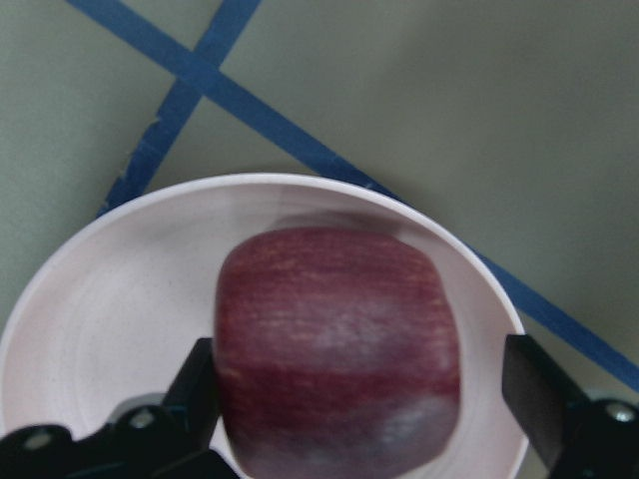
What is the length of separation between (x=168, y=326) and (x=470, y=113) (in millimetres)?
139

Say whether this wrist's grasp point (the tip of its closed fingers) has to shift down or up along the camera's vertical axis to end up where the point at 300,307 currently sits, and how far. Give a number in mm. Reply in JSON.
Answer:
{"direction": "up", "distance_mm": 21}

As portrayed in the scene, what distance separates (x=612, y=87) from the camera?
0.536 ft

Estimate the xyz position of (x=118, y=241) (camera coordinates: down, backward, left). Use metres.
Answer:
(0.001, -0.157, 0.070)

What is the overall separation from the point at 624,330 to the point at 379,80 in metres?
0.15

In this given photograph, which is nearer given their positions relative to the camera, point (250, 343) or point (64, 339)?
point (250, 343)

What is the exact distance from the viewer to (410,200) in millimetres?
174

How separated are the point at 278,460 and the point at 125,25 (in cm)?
14.1

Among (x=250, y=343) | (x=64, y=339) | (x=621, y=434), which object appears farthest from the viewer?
(x=64, y=339)

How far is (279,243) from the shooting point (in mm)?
133

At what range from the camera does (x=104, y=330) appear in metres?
0.18

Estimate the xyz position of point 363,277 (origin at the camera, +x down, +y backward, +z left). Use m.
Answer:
(0.011, -0.126, -0.010)

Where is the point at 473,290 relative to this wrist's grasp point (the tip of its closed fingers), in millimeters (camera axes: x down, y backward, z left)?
(-20, -6, -40)

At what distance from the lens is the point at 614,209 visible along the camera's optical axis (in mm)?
179

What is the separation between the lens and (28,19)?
14.8 cm

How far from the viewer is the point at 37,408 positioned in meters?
0.18

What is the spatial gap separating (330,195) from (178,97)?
0.206ft

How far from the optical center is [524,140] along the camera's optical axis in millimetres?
168

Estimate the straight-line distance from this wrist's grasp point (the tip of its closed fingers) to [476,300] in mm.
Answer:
46

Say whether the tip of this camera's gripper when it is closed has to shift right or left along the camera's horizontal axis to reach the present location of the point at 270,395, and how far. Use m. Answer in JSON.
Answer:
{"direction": "left", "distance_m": 0.026}

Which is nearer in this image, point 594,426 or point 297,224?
point 594,426

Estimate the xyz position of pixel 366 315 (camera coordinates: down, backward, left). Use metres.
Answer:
(0.020, -0.122, -0.010)

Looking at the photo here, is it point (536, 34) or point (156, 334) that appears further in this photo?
point (156, 334)

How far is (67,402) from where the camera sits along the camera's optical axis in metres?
0.19

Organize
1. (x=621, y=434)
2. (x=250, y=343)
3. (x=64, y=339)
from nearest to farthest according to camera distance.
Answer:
1. (x=621, y=434)
2. (x=250, y=343)
3. (x=64, y=339)

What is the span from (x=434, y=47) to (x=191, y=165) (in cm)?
9.3
